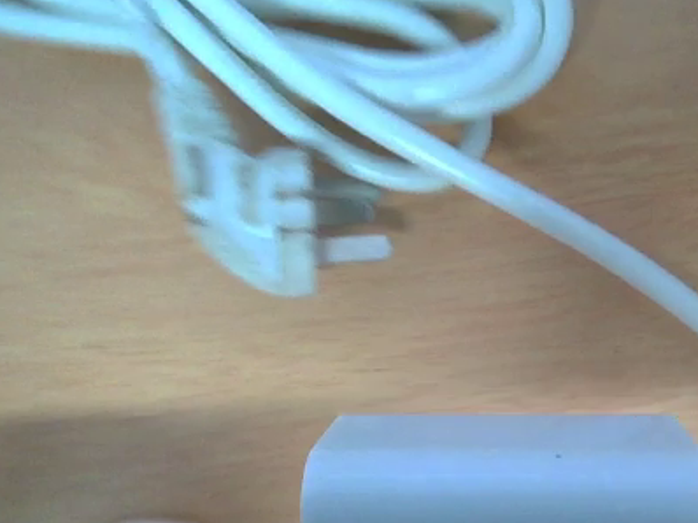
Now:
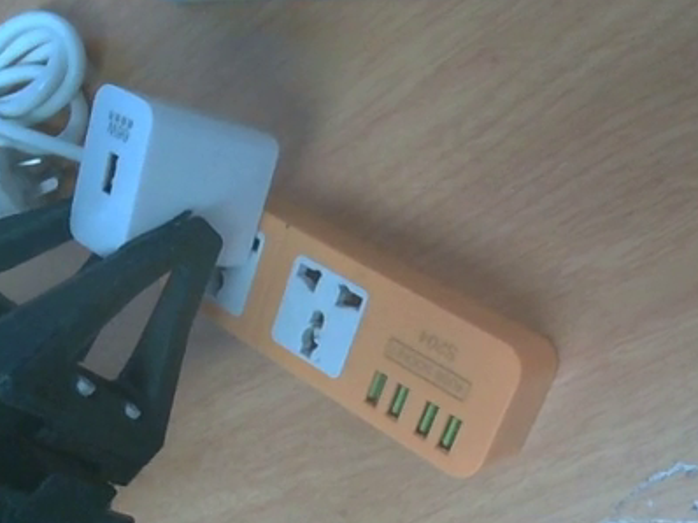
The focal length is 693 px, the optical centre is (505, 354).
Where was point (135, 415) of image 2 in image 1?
moved
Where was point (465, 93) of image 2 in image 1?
out of view
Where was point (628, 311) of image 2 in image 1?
out of view
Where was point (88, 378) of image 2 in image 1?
out of view
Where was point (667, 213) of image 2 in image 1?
out of view
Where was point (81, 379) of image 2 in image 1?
out of view
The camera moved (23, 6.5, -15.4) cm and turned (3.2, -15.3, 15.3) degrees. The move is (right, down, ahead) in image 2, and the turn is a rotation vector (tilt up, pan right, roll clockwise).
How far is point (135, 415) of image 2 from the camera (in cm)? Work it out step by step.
Same point in image 1: it moved, so can't triangulate
Depth: about 21.9 cm
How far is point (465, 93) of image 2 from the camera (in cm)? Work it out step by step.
Same point in image 1: out of view, so can't triangulate
Depth: about 24.5 cm
